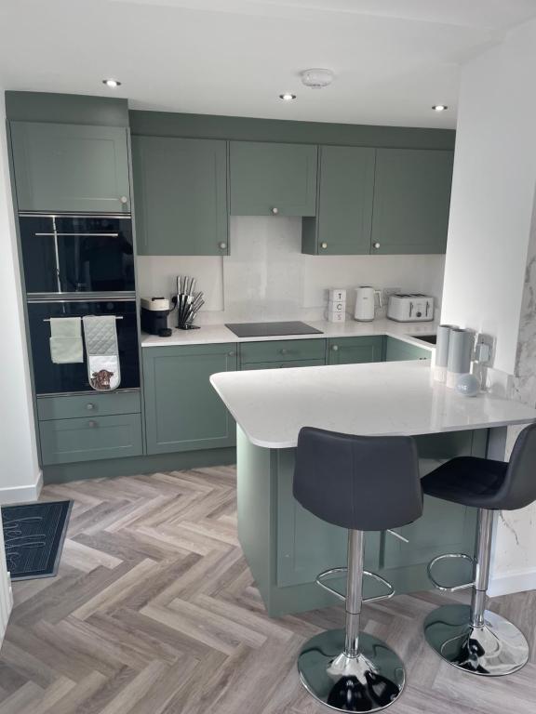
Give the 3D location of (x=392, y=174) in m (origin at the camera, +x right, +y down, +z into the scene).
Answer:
(0.91, -1.34, 4.23)

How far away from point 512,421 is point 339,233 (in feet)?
7.70

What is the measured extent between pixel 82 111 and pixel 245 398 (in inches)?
82.9

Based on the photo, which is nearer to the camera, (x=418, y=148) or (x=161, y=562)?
(x=161, y=562)

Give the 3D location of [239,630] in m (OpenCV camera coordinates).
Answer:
(-0.12, 1.16, 2.45)

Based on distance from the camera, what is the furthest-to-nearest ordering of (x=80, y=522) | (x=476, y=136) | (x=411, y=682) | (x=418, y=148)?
(x=418, y=148) > (x=80, y=522) > (x=476, y=136) > (x=411, y=682)

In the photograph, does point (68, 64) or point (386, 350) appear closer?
point (68, 64)

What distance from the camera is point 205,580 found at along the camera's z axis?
2789 millimetres

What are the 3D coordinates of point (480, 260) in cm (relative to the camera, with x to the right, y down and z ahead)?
(97, -44, 262)

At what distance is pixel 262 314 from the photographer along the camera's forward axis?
456cm

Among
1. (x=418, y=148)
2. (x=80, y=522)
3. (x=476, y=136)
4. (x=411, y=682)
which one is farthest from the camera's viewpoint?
(x=418, y=148)

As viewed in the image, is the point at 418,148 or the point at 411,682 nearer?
the point at 411,682

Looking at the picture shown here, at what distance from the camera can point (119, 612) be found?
2559 millimetres

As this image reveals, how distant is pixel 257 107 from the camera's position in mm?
3570

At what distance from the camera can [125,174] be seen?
350cm

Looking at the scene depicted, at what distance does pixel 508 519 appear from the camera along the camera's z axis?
2.56 metres

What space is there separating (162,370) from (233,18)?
2.23m

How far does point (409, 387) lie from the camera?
2648 millimetres

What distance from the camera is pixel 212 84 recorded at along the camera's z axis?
3.04 m

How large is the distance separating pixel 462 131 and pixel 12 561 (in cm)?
305

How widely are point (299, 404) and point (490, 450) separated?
2.98ft

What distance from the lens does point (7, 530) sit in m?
3.21

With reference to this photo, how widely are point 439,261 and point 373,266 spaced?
57 cm
